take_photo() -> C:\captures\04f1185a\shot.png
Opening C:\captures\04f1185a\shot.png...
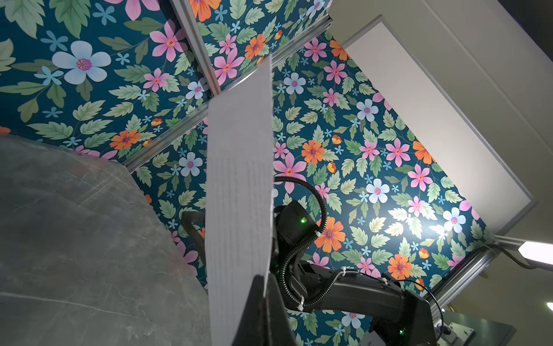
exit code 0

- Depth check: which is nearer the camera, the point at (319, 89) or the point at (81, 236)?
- The point at (81, 236).
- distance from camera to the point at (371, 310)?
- 34.7 cm.
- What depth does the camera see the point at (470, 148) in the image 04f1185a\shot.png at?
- 87.6 cm.
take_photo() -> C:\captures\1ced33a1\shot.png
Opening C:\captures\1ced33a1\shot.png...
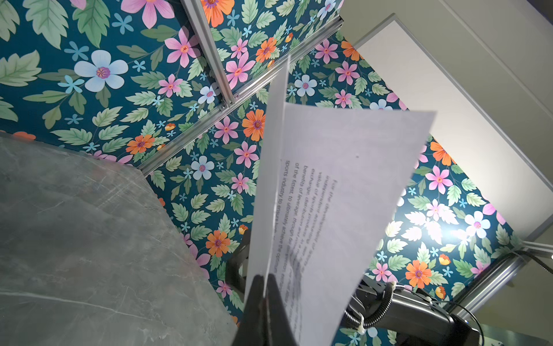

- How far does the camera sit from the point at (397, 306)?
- 30.0 cm.
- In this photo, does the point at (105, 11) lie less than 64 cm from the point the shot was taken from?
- Yes.
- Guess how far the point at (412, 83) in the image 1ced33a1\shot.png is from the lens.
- 88.6 cm.
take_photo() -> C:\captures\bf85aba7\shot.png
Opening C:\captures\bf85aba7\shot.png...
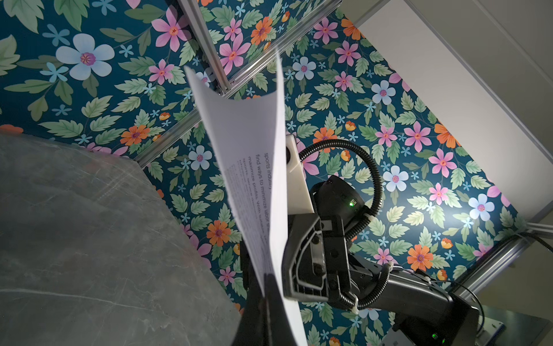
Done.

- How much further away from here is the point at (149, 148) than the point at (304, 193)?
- 50.4 cm.
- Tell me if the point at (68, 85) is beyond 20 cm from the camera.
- Yes.
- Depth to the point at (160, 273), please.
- 43.8 cm.
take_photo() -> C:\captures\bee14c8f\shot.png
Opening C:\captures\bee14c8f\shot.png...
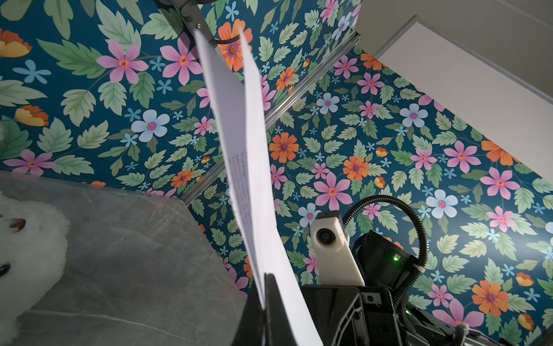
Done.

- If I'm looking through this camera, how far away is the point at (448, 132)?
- 69.7 cm.
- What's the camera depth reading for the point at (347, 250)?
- 21.2 cm.
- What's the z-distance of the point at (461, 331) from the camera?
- 27.7 cm.
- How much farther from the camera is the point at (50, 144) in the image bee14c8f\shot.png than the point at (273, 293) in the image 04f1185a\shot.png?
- 26.9 cm.
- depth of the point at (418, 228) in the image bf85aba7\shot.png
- 69.6 cm.
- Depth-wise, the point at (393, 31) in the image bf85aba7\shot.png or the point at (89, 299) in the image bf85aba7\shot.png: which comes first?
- The point at (89, 299) in the image bf85aba7\shot.png.
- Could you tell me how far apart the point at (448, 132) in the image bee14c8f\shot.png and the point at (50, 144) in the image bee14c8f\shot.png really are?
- 110.9 cm.
